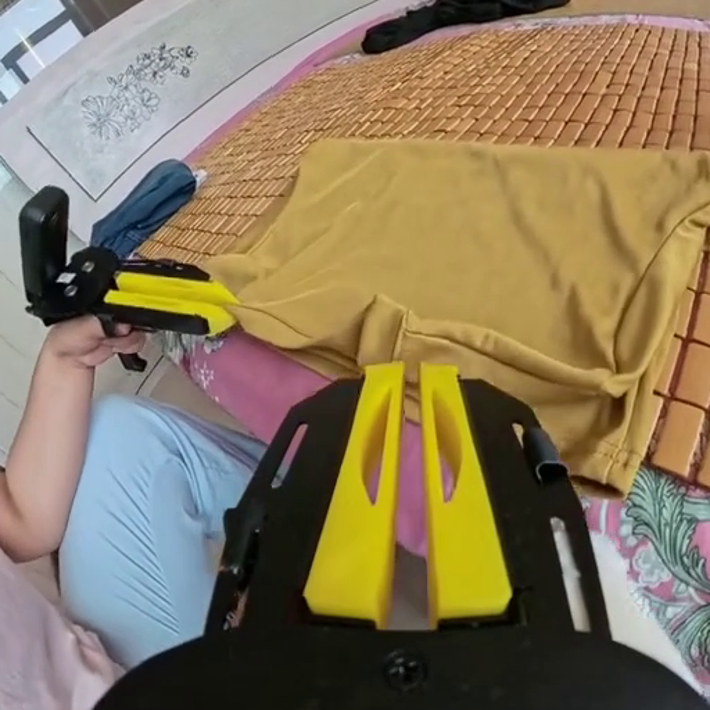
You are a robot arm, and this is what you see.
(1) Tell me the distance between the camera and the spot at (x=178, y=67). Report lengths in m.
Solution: 1.028m.
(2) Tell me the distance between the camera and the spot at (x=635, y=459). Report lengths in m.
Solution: 0.152m.
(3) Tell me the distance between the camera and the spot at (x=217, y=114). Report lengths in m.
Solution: 1.164m.
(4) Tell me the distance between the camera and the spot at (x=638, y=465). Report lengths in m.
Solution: 0.151m.
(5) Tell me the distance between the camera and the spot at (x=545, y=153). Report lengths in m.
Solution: 0.310m.
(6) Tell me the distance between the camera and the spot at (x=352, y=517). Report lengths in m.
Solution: 0.072m.
